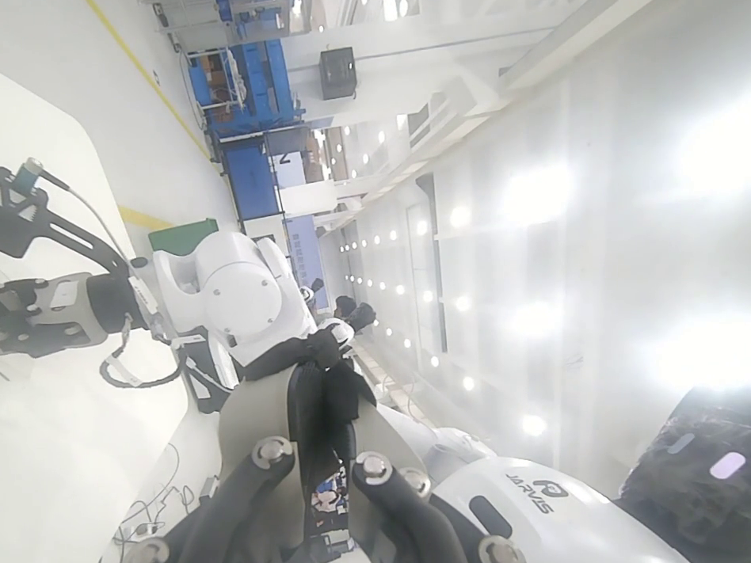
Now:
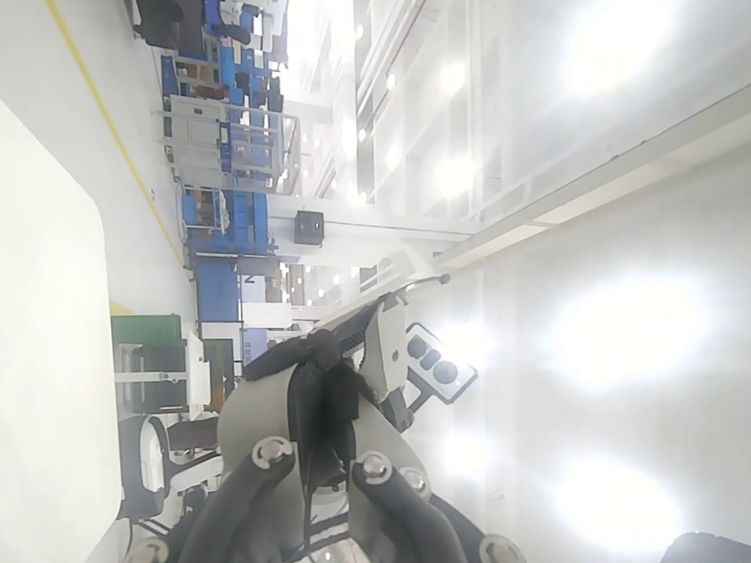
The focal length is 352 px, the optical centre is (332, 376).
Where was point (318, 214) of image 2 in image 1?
[347, 51]
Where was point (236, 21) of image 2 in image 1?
out of view
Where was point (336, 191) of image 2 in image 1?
[367, 7]
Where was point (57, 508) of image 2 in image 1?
[133, 407]
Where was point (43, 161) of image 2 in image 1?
[9, 93]
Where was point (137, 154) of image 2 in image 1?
[128, 28]
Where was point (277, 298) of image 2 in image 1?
[318, 176]
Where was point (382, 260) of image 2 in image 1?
[433, 96]
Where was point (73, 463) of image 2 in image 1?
[136, 373]
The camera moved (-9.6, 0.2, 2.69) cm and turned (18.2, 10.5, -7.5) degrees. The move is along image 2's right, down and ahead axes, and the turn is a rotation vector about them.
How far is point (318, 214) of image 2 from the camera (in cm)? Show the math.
In image 1: (347, 51)
Lens distortion: small
Corrected for the turn = (347, 51) rotated by (-18.2, -10.5, 7.5) degrees = (313, 215)
Disparity in x = 313 - 318 = -5 px, too small to triangulate
Depth ≈ 529.3 cm
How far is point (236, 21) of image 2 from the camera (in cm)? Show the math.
In image 1: out of view, so can't triangulate
Depth ≈ 377.2 cm
